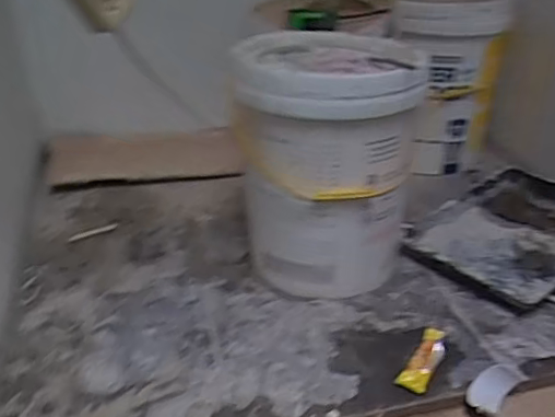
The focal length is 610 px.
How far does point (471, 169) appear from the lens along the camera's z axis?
1.47 metres

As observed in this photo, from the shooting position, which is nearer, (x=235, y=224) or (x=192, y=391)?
(x=192, y=391)

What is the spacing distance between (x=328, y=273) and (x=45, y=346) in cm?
44.7

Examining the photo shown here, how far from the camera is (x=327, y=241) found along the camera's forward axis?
37.53 inches

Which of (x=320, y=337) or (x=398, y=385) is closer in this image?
(x=398, y=385)

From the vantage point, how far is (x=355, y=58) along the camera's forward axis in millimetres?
973

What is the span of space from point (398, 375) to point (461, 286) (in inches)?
9.54

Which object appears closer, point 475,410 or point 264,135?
point 475,410

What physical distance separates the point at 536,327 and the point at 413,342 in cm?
19.7

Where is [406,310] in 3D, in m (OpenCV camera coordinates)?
(0.211, 0.165, 0.982)

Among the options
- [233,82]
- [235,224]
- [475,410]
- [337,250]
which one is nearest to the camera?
[475,410]

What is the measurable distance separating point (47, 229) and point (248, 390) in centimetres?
55.5

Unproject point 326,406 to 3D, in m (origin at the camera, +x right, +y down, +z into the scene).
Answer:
(0.065, 0.265, 0.806)

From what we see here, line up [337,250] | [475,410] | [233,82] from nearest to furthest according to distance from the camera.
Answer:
1. [475,410]
2. [233,82]
3. [337,250]

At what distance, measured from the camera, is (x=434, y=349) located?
0.90 metres

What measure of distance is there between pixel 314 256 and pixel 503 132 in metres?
0.71

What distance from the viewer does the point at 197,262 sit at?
1115mm

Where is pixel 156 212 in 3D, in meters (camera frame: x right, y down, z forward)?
(-0.241, 0.009, 1.237)

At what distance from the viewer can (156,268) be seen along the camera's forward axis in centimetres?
108.2

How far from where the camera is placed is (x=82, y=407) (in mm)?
817

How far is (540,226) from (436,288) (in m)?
0.33

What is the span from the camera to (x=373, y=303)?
99.6 cm

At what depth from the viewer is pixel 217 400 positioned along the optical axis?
0.82 metres
